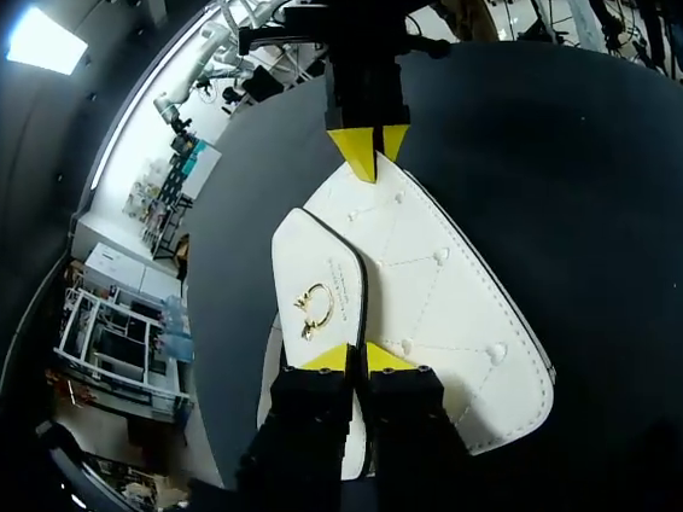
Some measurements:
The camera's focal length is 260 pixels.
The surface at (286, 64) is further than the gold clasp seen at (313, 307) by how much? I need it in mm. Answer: 3743 millimetres
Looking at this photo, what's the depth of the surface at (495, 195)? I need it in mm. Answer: 154 millimetres
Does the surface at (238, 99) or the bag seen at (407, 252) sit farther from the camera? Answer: The surface at (238, 99)
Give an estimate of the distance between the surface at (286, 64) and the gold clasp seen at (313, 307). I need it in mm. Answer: 5424 millimetres
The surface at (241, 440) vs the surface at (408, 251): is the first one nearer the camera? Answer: No
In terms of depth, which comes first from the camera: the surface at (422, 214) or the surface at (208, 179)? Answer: The surface at (422, 214)
